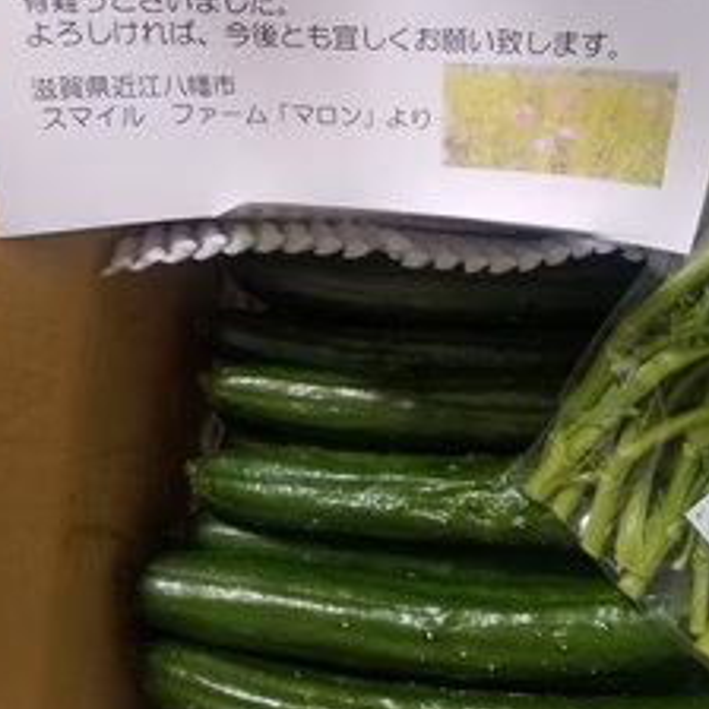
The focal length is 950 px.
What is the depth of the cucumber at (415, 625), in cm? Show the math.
Opposite edges: (139, 600), (675, 642)
Real size ≈ 17.1 cm
Size in pixels = √((675 - 139)² + (642 - 600)²) = 538 px
Depth = focal length × real size / size in pixels = 950 × 17.1 / 538 = 30.2 cm
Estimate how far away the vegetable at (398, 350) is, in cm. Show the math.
Opposite edges: (212, 335), (575, 360)
Real size ≈ 13.9 cm
Size in pixels = √((575 - 212)² + (360 - 335)²) = 364 px
Depth = focal length × real size / size in pixels = 950 × 13.9 / 364 = 36.3 cm
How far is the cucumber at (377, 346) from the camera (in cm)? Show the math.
Opposite edges: (213, 336), (577, 358)
Real size ≈ 13.9 cm
Size in pixels = √((577 - 213)² + (358 - 336)²) = 365 px
Depth = focal length × real size / size in pixels = 950 × 13.9 / 365 = 36.2 cm
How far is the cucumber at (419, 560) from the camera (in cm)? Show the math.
Opposite edges: (194, 530), (597, 577)
Real size ≈ 14.4 cm
Size in pixels = √((597 - 194)² + (577 - 530)²) = 406 px
Depth = focal length × real size / size in pixels = 950 × 14.4 / 406 = 33.7 cm
